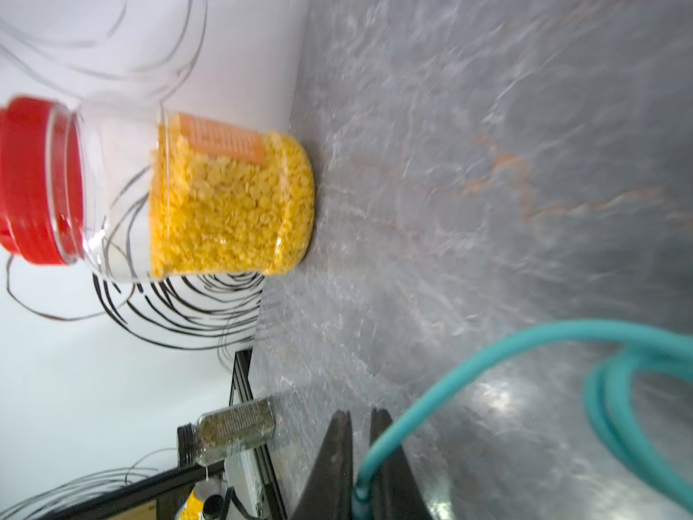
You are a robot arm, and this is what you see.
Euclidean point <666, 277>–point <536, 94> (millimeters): 76
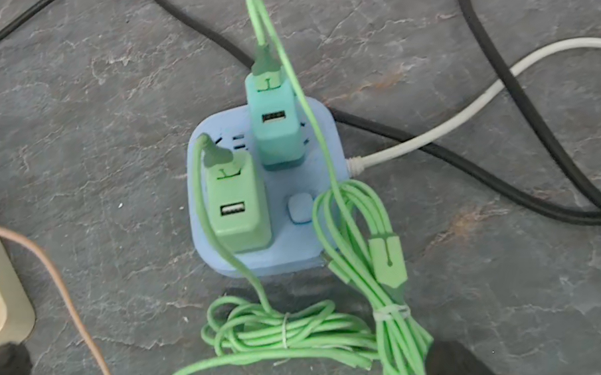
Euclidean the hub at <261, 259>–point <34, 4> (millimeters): 334
